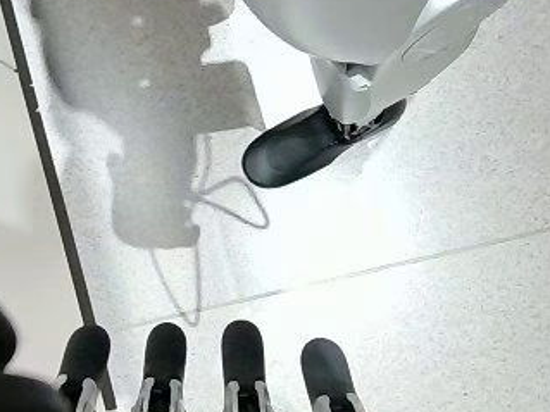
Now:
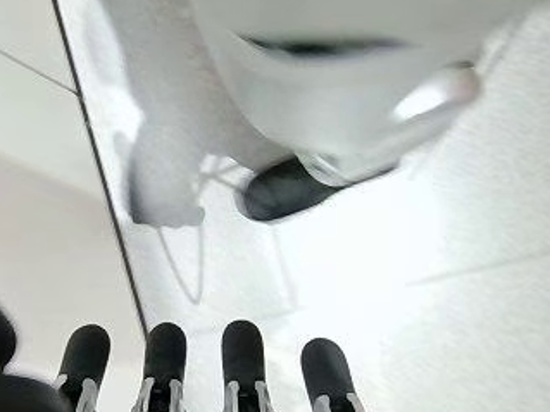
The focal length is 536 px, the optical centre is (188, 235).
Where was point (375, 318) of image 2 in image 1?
[318, 309]
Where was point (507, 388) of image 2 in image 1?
[448, 380]
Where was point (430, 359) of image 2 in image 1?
[372, 351]
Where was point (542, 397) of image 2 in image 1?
[482, 389]
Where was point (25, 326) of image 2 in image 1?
out of view
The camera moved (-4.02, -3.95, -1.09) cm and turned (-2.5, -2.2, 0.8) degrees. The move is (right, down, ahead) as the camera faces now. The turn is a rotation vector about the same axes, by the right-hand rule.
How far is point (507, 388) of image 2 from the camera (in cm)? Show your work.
Same point in image 1: (448, 380)
Lens distortion: too large to triangulate
Depth ~ 60.0 cm
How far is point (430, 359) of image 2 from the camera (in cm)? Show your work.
Same point in image 1: (372, 351)
Lens distortion: too large to triangulate
Depth ~ 60.6 cm
